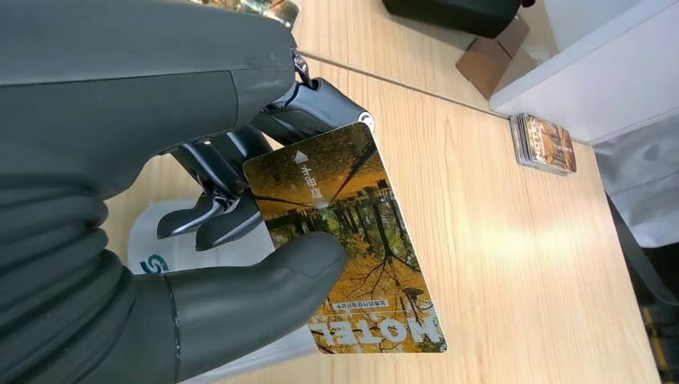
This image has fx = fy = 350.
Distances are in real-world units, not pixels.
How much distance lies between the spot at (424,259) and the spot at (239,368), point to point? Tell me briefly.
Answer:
approx 14.8 cm
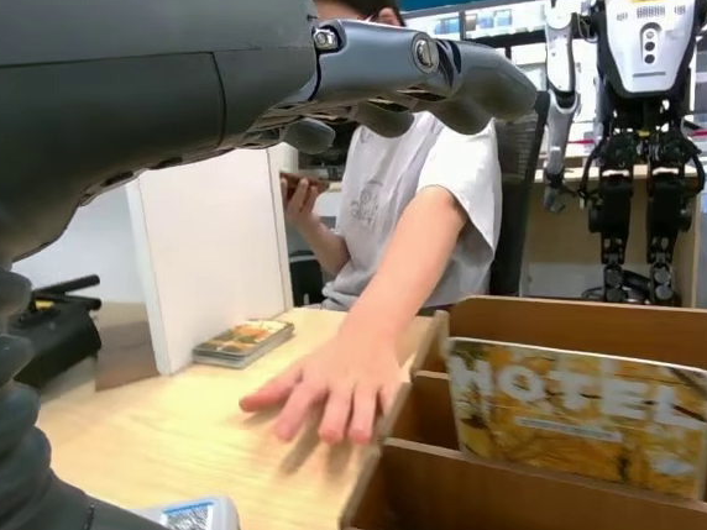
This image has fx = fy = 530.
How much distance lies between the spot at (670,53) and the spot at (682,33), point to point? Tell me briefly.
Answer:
approx 5.7 cm
